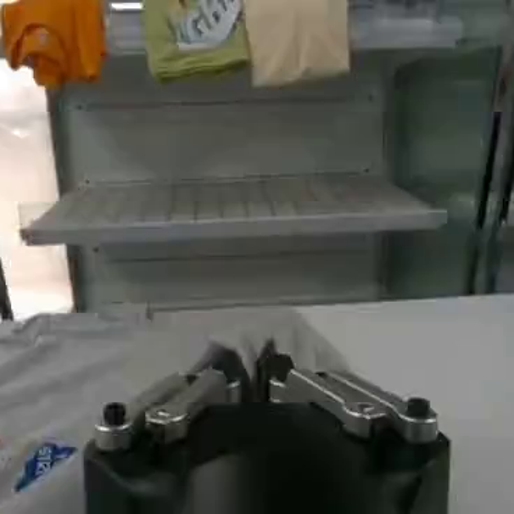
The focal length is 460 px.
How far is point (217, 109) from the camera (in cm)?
125.6
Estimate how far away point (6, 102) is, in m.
1.439
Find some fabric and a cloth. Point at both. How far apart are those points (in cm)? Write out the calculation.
Fabric: pixel (298, 30), depth: about 85.5 cm
Cloth: pixel (53, 30), depth: about 81.8 cm
Offset in the image plane: about 44.1 cm
Depth offset = 85.5 - 81.8 = 3.7 cm
Distance = sqrt(offset in the image plane^2 + depth offset^2) = sqrt(44.1^2 + 3.7^2) = 44.3 cm
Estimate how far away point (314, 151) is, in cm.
130.5
